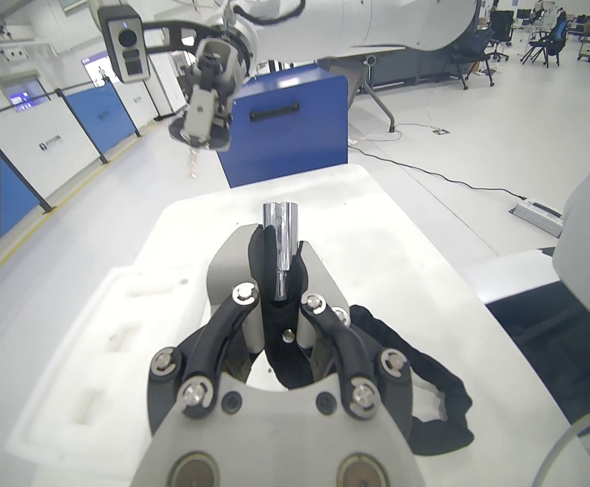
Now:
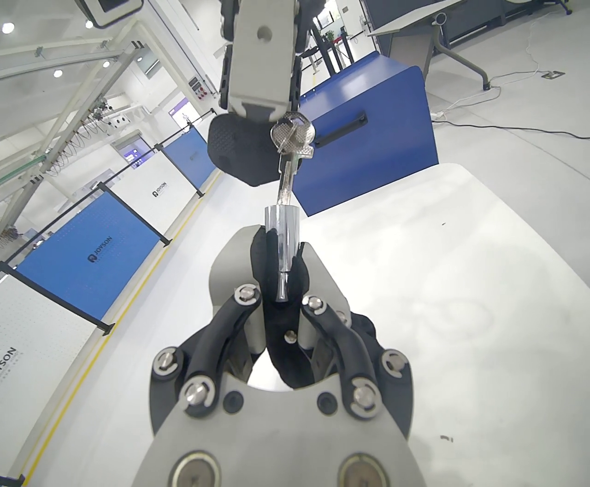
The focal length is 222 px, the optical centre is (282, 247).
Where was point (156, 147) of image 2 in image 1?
[55, 93]
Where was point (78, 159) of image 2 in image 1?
out of view
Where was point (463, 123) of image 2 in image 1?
[369, 153]
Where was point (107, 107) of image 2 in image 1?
[4, 32]
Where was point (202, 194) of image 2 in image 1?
[106, 161]
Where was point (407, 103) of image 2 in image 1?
[332, 106]
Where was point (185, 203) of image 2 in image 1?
[81, 166]
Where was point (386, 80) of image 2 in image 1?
[319, 80]
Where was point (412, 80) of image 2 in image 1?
[340, 88]
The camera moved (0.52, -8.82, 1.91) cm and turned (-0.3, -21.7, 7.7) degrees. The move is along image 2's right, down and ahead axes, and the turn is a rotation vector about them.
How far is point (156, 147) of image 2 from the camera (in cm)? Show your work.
Match in image 1: (55, 93)
Lens distortion: too large to triangulate
Depth by eye ≈ 377.7 cm
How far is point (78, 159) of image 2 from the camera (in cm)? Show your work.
Match in image 1: out of view, so can't triangulate
Depth by eye ≈ 432.5 cm
